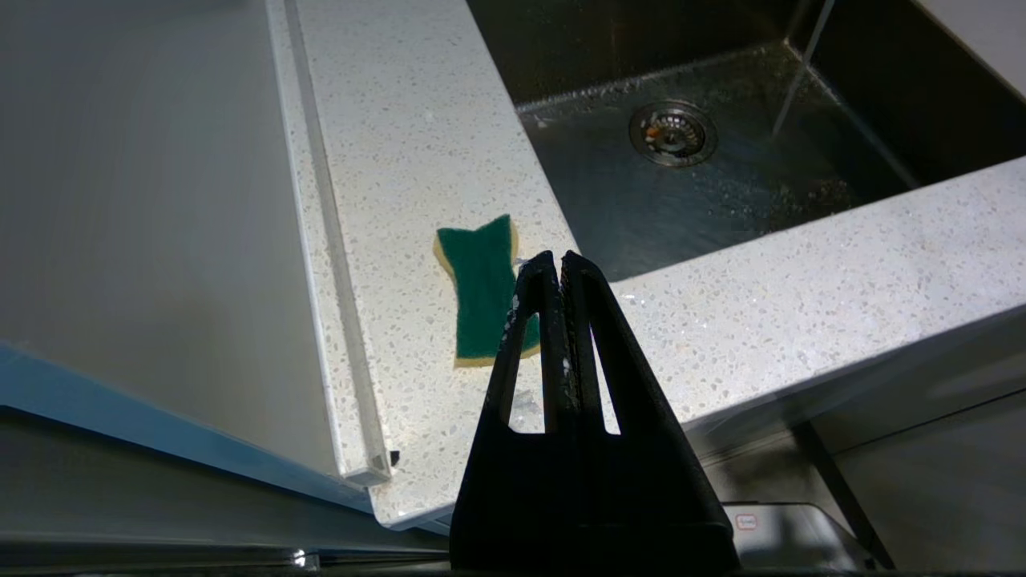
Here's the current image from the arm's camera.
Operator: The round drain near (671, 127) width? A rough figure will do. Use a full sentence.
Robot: The span of the round drain near (671, 127) from edge to edge is 12 cm.
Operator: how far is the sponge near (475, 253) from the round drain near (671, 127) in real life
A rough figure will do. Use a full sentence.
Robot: Going straight from the round drain near (671, 127) to the sponge near (475, 253) covers 48 cm.
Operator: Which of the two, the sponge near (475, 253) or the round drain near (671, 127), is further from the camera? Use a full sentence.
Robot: In this photo, of the sponge near (475, 253) and the round drain near (671, 127), the more distant one is the round drain.
